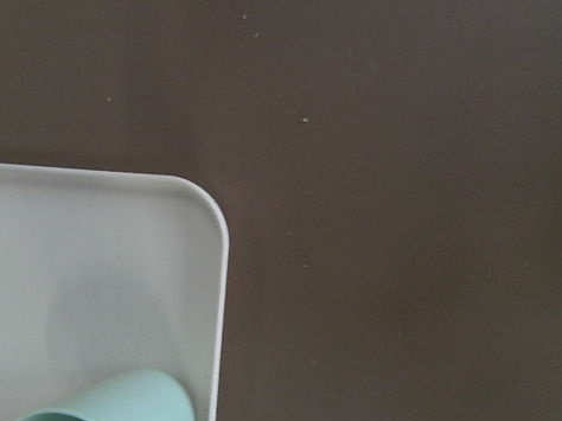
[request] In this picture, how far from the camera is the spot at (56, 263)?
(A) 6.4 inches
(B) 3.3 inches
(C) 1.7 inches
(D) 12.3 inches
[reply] D
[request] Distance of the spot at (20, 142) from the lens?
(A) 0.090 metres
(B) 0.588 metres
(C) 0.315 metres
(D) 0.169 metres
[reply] C
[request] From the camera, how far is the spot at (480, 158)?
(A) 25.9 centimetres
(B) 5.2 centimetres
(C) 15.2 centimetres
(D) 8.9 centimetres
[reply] A
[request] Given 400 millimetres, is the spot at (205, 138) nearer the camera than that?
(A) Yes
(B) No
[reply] A
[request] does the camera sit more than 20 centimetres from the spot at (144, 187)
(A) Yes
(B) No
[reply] A
